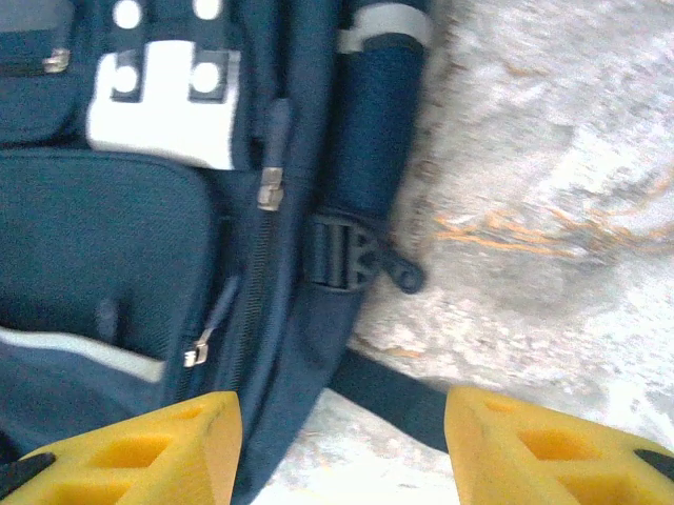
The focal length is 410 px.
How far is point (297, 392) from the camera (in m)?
0.184
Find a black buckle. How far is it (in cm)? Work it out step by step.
Location: (342, 251)
Opposite edges: (304, 249), (381, 260)
Size in the image = √((381 − 304)² + (260 − 249)²) = 78 px
Real size ≈ 3.4 cm
Depth = focal length × real size ÷ size in the image = 410 × 3.4 ÷ 78 = 17.9 cm
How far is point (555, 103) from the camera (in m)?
0.163
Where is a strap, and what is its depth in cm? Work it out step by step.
Location: (396, 397)
Opposite edges: (386, 421), (408, 377)
Size in the image = √((408 − 386)² + (421 − 377)²) = 49 px
Real size ≈ 2.4 cm
Depth = focal length × real size ÷ size in the image = 410 × 2.4 ÷ 49 = 20.1 cm
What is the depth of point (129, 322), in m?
0.202
